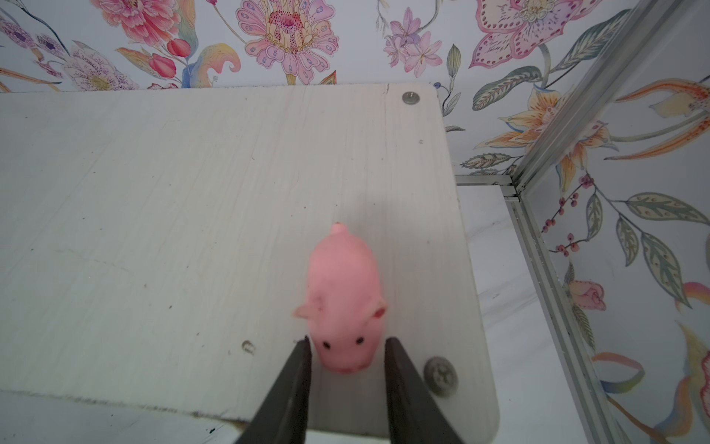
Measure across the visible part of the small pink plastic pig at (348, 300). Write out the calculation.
Actual size ≈ 2.7 cm
Opposite edges: (307, 288), (385, 311)
Size in the image = √((385 − 307)² + (311 − 288)²) = 81 px
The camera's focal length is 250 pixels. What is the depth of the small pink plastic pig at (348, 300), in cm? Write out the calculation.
Distance from the camera = focal length × actual size / size in the image = 250 × 2.7 / 81 = 8.3 cm
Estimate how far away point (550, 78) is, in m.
0.41
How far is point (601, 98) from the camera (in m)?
0.39
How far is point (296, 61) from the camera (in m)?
0.42
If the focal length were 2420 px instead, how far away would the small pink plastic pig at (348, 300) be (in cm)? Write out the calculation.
Distance from the camera = focal length × actual size / size in the image = 2420 × 2.7 / 81 = 80.7 cm
